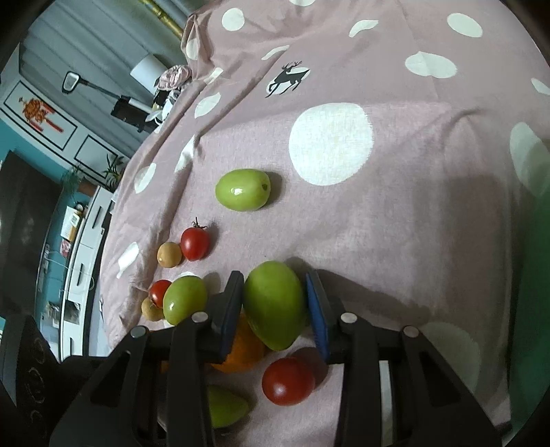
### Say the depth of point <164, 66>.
roughly 30.5 in

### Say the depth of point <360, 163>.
roughly 5.3 in

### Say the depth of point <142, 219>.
roughly 11.7 in

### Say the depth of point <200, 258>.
roughly 7.1 in

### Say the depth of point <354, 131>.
roughly 5.2 in

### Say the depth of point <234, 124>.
roughly 8.2 in

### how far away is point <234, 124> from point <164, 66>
roughly 42.8 in

